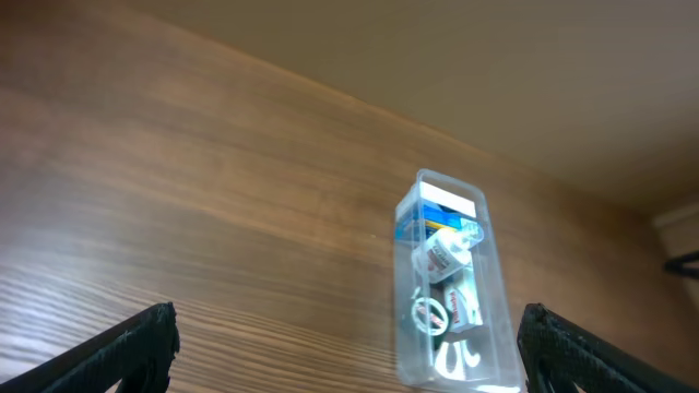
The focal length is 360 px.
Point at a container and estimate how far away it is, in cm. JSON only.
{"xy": [457, 356], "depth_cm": 49.8}
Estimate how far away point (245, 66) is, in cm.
70.2
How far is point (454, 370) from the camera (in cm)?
49.0
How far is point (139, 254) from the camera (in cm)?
43.4
